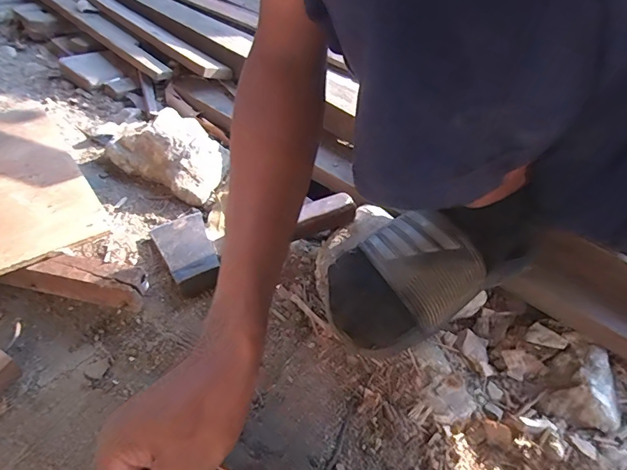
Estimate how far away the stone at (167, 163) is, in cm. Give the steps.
Edges: (125, 128), (224, 178)
True size ≈ 16.2 cm
Size in pixels = √((224 - 125)² + (178 - 128)²) = 111 px
Focal length ≈ 410 px
Depth = focal length · true size / size in pixels = 410 · 16.2 / 111 = 59.8 cm
